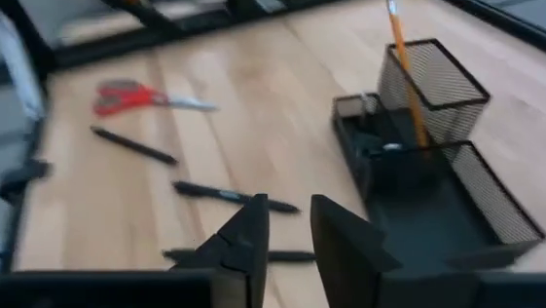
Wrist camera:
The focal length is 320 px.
Would the gripper have to move left or right to meet the scissors?
left

The orange pencil at pixel (414,103): how far in front of the fingers, along the direction the hand points?
7.6 inches

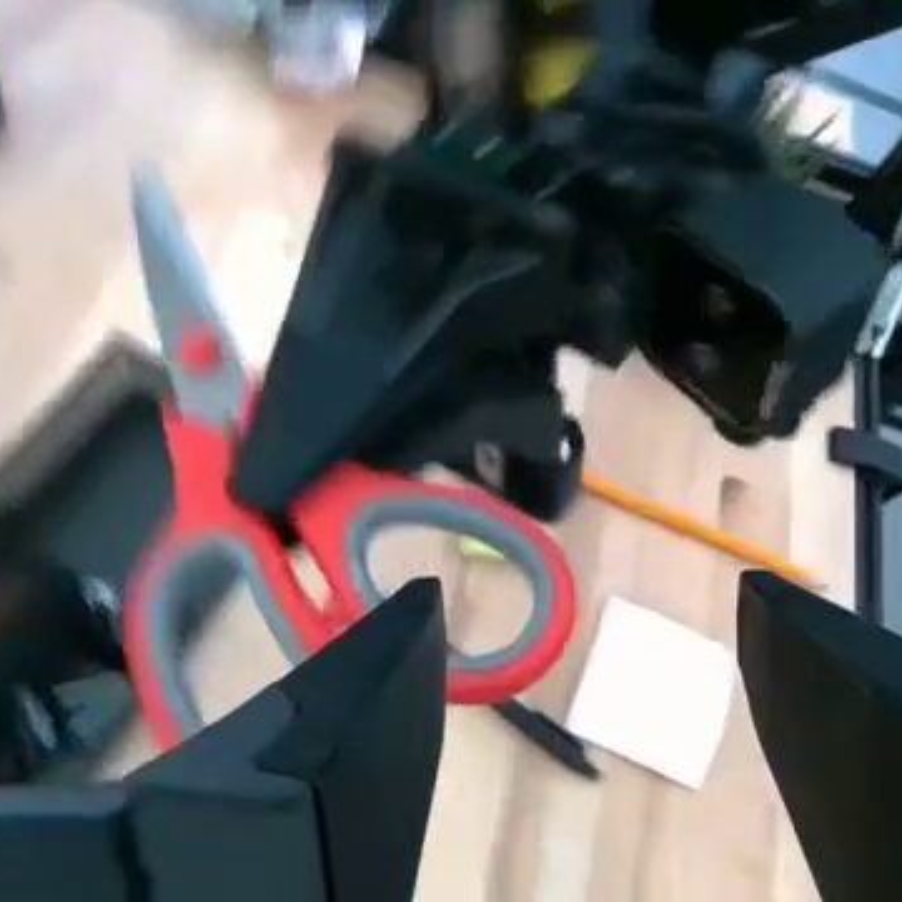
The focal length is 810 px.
Would the gripper have to move left or right to meet the red scissors?
left

The red scissors: how far in front of the fingers, along the direction the hand points?
1.8 inches

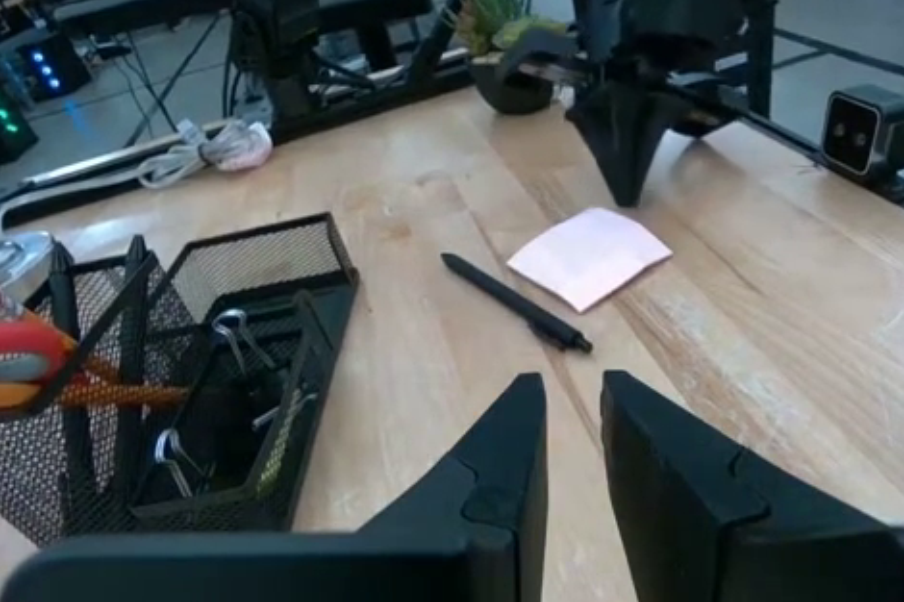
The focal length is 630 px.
The black pen at pixel (552,331): how far in front of the fingers, along the direction the hand points?
8.2 inches

